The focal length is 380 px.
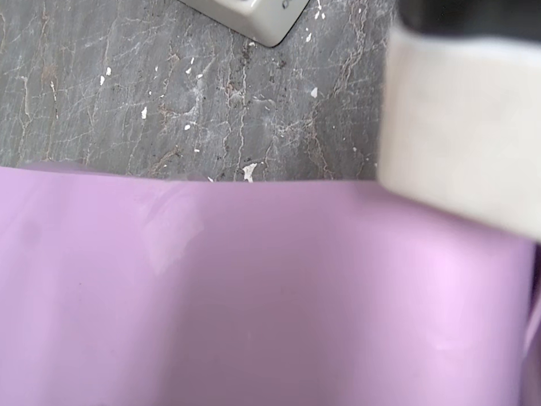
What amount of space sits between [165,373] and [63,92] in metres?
0.265

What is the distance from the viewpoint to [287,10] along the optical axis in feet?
0.599

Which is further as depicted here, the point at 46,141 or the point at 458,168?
the point at 46,141

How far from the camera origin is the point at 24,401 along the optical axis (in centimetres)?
11.1

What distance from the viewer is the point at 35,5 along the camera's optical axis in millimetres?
342

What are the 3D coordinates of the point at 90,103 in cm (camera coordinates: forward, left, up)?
(27.1, 11.9, 6.1)

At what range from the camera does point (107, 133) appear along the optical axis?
254 mm

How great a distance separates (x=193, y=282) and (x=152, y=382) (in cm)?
2.3

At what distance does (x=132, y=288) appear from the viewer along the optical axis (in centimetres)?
9.6

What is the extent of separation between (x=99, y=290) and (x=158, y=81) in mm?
162

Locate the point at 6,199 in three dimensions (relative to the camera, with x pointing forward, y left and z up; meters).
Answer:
(0.134, 0.087, 0.000)

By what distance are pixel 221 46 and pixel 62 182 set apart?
0.123 metres

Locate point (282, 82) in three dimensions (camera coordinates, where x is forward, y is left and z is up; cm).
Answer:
(18.7, -0.6, 5.3)

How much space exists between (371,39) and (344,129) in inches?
1.49

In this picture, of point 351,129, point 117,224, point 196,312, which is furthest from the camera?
point 351,129

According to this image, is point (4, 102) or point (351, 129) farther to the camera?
point (4, 102)

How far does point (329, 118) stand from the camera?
169 millimetres

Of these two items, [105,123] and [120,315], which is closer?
[120,315]

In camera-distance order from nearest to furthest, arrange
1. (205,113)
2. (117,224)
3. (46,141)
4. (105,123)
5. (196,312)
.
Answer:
(196,312) < (117,224) < (205,113) < (105,123) < (46,141)

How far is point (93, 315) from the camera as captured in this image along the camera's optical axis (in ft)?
0.335

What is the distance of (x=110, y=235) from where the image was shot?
4.16 inches

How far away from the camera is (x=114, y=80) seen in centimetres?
26.1

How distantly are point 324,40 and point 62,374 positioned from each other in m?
0.156
